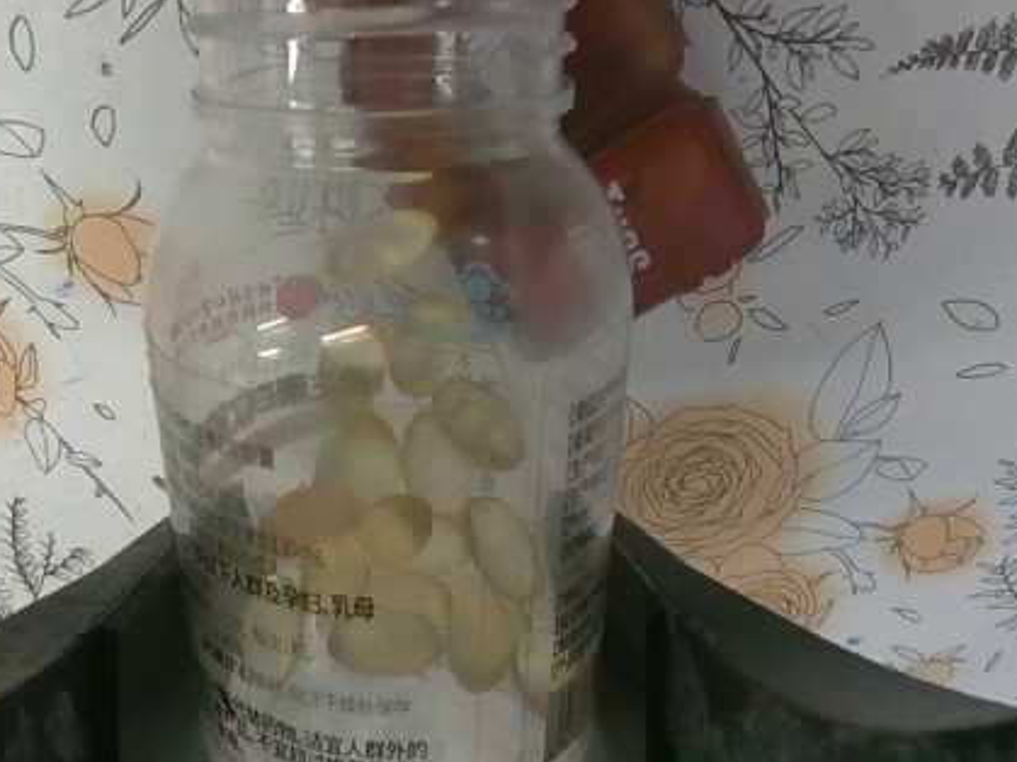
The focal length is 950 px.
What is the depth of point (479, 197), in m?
0.085
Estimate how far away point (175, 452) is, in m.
0.096
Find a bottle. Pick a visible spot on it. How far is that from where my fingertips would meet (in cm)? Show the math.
Where the fingertips would meet: at (391, 515), depth ≈ 14.9 cm
Bottle: at (389, 416), depth ≈ 8.5 cm
Ahead = object depth − fingertip depth = 8.5 − 14.9 = -6.4 cm
Right of the fingertips ≈ 0.1 cm
Down from the fingertips ≈ -1.7 cm
Total distance = √(ahead² + right² + down²) = √((-6.4)² + 0.1² + (-1.7)²) = 6.6 cm
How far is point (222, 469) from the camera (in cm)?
9.0
